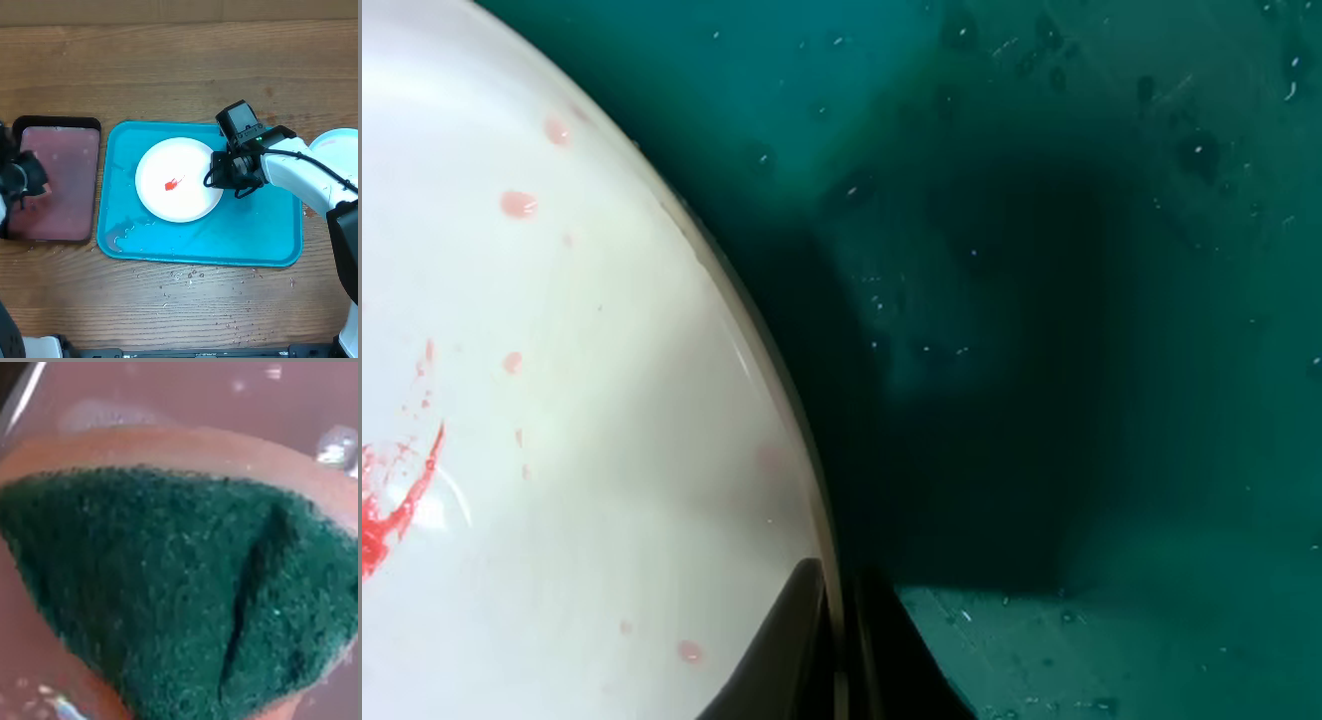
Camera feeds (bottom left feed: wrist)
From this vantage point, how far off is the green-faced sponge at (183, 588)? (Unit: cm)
7.9 centimetres.
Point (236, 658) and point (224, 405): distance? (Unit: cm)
9.6 centimetres.
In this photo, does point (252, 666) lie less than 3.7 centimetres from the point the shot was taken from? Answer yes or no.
No.
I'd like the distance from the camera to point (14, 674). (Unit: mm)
159 millimetres.
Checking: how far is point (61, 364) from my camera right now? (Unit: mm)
156 millimetres.
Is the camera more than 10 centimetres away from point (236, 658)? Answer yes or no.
No.
